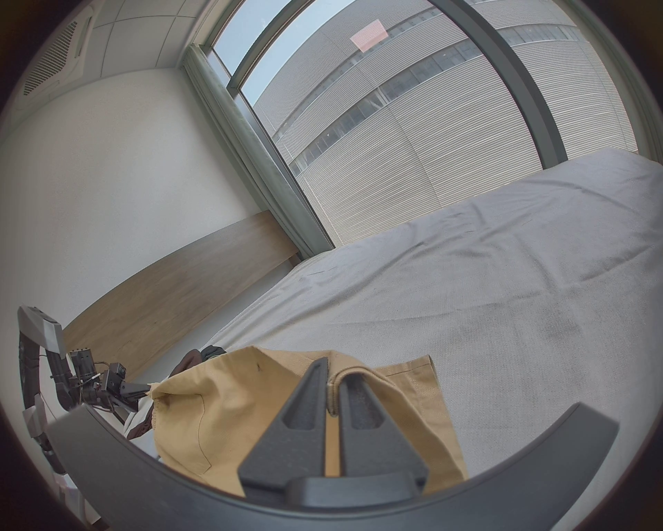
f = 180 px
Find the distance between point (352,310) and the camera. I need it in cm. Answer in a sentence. The camera is 36.6 centimeters from point (352,310).
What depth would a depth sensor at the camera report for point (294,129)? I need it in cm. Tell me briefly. Around 101.1 centimeters.
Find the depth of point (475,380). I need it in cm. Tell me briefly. Roughly 12.1 centimeters from the viewpoint.
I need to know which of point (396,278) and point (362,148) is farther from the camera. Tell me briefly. Farther: point (362,148)
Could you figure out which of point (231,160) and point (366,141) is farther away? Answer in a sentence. Point (231,160) is more distant.
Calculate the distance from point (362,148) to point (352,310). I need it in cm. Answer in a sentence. It comes to 89.2 centimeters.
